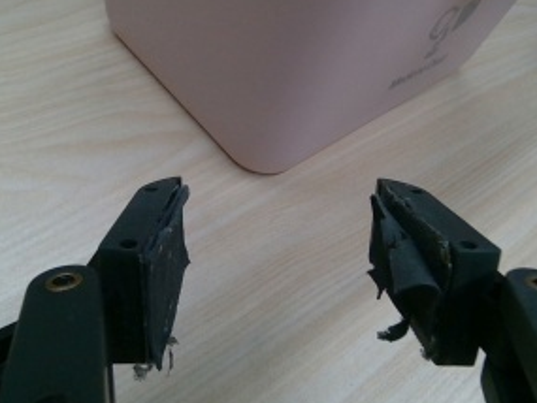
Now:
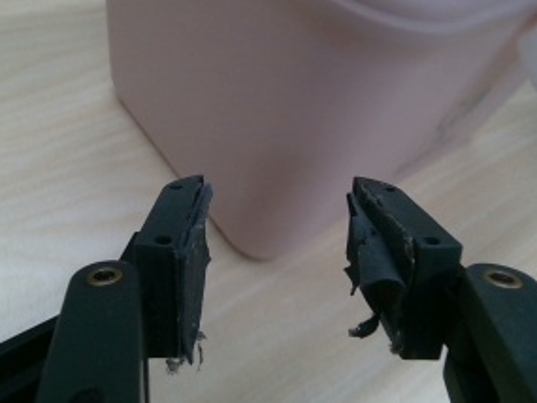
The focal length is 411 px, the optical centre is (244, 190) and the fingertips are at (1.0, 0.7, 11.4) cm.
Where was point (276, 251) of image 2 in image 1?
[278, 167]
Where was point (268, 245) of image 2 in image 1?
[270, 163]
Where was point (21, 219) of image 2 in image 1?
[25, 140]
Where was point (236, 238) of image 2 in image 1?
[238, 155]
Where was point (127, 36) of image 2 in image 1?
out of view
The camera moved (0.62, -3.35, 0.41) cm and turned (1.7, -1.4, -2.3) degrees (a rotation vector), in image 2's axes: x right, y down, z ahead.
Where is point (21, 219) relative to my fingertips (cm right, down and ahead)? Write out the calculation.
Match in image 1: (25, 140)
Lens distortion: small
Without the rotation = (25, 140) rotated by (-1.7, 1.4, 2.3) degrees = (40, 144)
Shift in y = 144 - 219 = -75 px
Pixels from centre = 144 - 190 = -46 px
Depth = (focal length * move down - pixels from centre * move ahead) / shift = (411 * (-3.35) - (-46) * 0.41) / (-75) = (-1376.85 - (-18.86)) / (-75) = -1357.99 / (-75) = 18.1 cm
Right of the camera = (x - centre x) * depth / focal length = (21 - 244) * 18.1 / 411 = -9.8 cm
Down from the camera = (y - centre y) * depth / focal length = (219 - 190) * 18.1 / 411 = 1.3 cm
From the fingertips = (right, down, depth) - fingertips = (-9.8, 1.3, 18.1) - (1.0, 0.7, 11.4) = (-10.8, 0.6, 6.7) cm
Would the fingertips close on that exact spot? no
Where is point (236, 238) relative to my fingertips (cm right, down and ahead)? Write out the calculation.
Match in image 1: (238, 155)
Lens distortion: small
Without the rotation = (238, 155) rotated by (-1.7, 1.4, 2.3) degrees = (249, 167)
Shift in y = 167 - 238 = -71 px
Pixels from centre = 167 - 190 = -23 px
Depth = (focal length * move down - pixels from centre * move ahead) / shift = (411 * (-3.35) - (-23) * 0.41) / (-71) = (-1376.85 - (-9.43)) / (-71) = -1367.42 / (-71) = 19.3 cm
Right of the camera = (x - centre x) * depth / focal length = (236 - 244) * 19.3 / 411 = -0.4 cm
Down from the camera = (y - centre y) * depth / focal length = (238 - 190) * 19.3 / 411 = 2.3 cm
From the fingertips = (right, down, depth) - fingertips = (-0.4, 2.3, 19.3) - (1.0, 0.7, 11.4) = (-1.4, 1.6, 7.9) cm
Would the fingertips close on that exact spot? no
